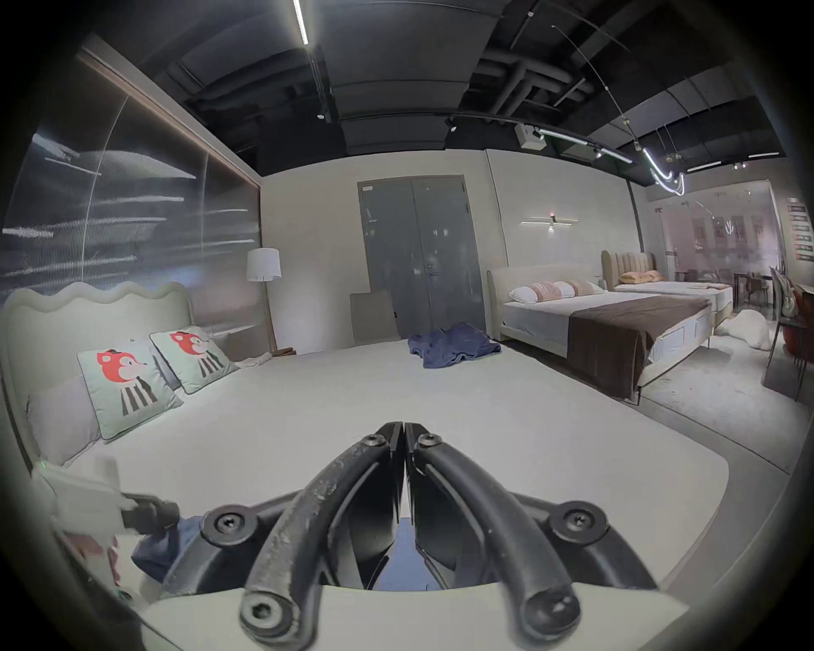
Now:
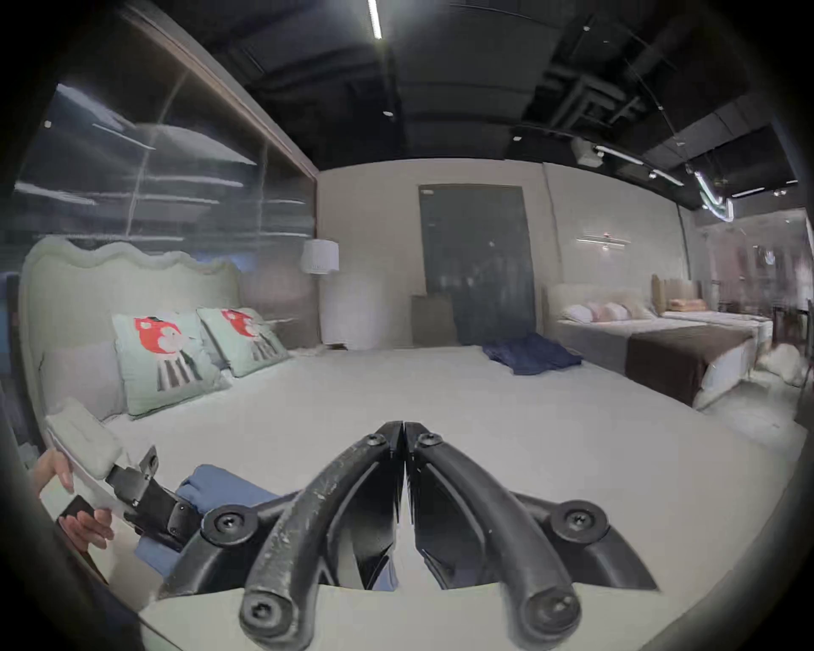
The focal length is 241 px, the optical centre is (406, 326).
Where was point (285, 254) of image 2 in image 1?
[231, 262]
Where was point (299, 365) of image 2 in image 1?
[245, 376]
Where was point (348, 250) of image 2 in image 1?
[292, 254]
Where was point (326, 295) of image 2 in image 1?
[274, 299]
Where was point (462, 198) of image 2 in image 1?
[402, 191]
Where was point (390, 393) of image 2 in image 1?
[308, 396]
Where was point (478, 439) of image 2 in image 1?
[360, 435]
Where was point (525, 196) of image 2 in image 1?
[467, 183]
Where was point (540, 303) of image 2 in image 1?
[486, 288]
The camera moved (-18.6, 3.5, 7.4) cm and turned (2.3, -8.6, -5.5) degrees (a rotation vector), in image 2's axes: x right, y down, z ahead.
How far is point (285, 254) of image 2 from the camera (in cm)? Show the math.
Match in image 1: (231, 262)
Lens distortion: too large to triangulate
Estimated depth ≈ 222.2 cm
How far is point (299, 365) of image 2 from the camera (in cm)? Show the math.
Match in image 1: (245, 376)
Lens distortion: too large to triangulate
Estimated depth ≈ 107.2 cm
